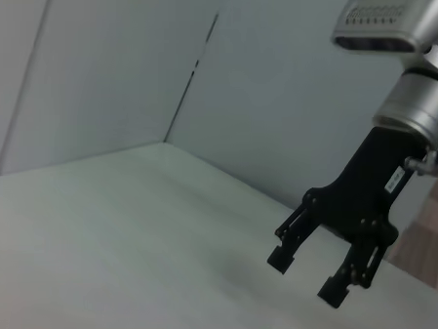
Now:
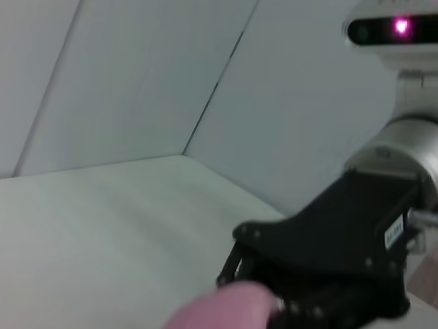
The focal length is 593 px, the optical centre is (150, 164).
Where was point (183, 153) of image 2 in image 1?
[165, 141]
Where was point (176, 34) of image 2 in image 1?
[148, 24]
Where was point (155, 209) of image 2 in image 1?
[138, 199]
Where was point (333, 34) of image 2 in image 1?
[305, 14]
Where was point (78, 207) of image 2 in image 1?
[61, 202]
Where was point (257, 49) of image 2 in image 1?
[231, 33]
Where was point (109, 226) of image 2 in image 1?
[92, 220]
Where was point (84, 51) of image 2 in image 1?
[56, 47]
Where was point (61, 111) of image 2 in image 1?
[38, 109]
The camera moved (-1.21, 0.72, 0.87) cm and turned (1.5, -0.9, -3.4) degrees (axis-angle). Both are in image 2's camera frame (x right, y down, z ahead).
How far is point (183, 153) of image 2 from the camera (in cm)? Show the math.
In image 1: (165, 141)
Lens distortion: small
Corrected for the turn = (165, 141) rotated by (-1.5, 0.9, 3.4) degrees = (175, 158)
Shift in x = 175 - 183 = -8 px, too small to triangulate
Depth by eye ≈ 97.4 cm
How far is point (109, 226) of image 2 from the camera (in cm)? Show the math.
In image 1: (92, 220)
Lens distortion: small
Corrected for the turn = (92, 220) rotated by (-1.5, 0.9, 3.4) degrees = (98, 232)
Shift in x = 98 - 109 = -11 px
Pixels from centre = 98 - 150 = -52 px
Depth = (focal length × move right - pixels from centre × move ahead) / shift = (593 × (-1.21) - (-52) × 0.87) / (-11) = (-717.53 - (-45.24)) / (-11) = -672.29 / (-11) = 61.1 cm
